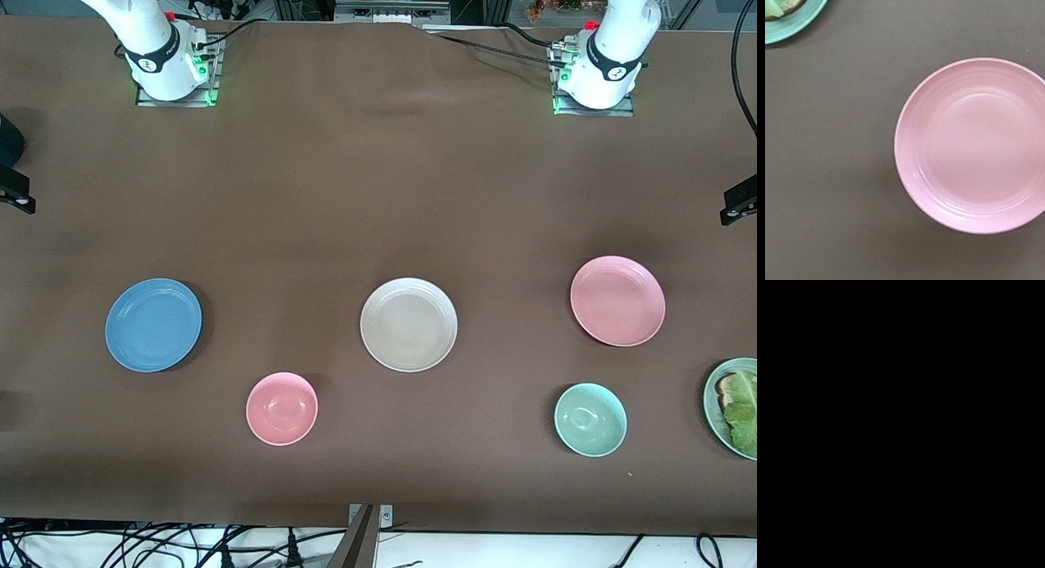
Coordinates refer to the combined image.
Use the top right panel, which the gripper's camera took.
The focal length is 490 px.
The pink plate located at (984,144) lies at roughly 55.5 centimeters from the camera.
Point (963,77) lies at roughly 54.0 centimeters from the camera.
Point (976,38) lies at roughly 54.0 centimeters from the camera.
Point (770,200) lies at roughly 60.1 centimeters from the camera.
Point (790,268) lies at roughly 61.1 centimeters from the camera.
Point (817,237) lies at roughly 60.0 centimeters from the camera.
